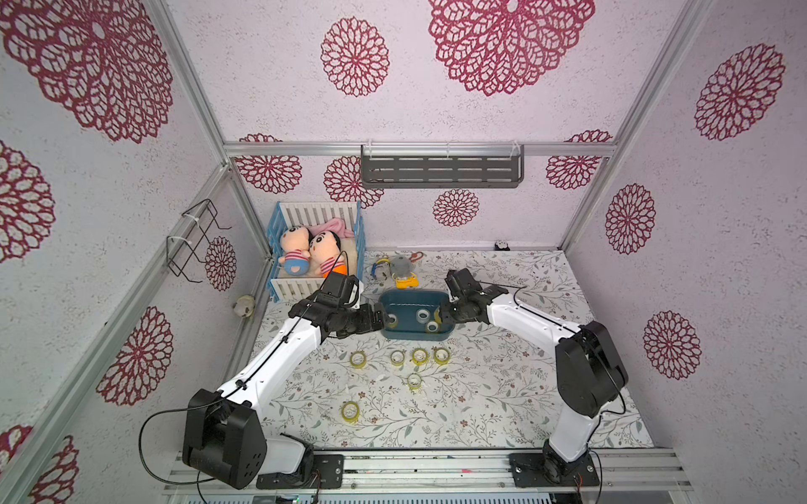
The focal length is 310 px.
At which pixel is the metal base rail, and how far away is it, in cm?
(368, 473), 77.0 cm
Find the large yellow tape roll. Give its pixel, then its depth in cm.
(358, 360), 94.5 cm
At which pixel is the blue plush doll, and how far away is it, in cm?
(295, 241), 107.4 cm
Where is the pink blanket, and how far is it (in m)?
(338, 225), 1.126 m
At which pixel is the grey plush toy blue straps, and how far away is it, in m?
(381, 269), 1.112 m
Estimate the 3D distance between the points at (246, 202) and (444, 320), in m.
0.784
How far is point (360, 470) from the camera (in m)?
0.767
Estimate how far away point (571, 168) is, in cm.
103.4
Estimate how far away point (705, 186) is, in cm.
70.2
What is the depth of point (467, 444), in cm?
79.9
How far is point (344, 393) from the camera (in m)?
0.882
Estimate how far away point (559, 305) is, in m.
1.075
